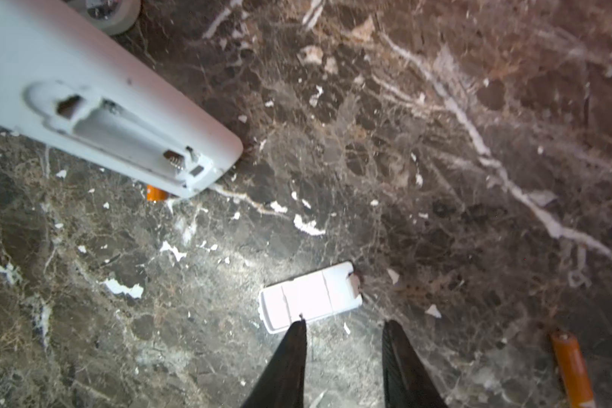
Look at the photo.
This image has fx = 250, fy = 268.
Range to the cover at (310, 300)? No need to be exact. Say it as you would aloud.
fifteen centimetres
longest dimension the cover at (310, 300)
No need to be exact. Say it as you would aloud.
six centimetres
